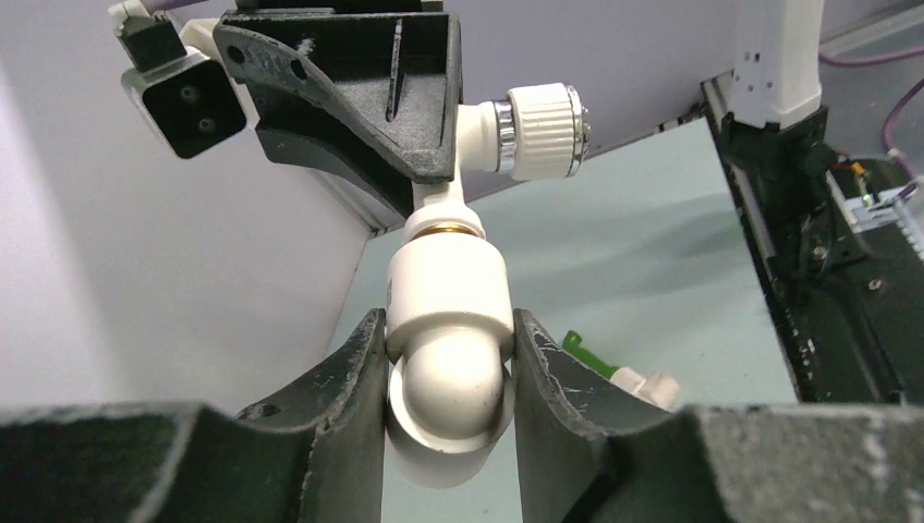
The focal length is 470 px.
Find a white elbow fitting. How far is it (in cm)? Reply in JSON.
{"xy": [450, 311], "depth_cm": 12.0}
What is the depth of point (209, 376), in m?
0.701
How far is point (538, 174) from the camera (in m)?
0.189
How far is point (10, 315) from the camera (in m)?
0.529
